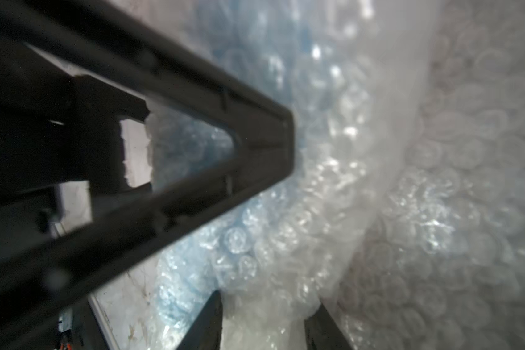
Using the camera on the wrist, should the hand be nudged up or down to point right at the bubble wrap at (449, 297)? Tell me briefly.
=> The answer is up.
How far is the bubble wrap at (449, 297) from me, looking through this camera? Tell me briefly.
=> It's roughly 0.071 metres from the lens.
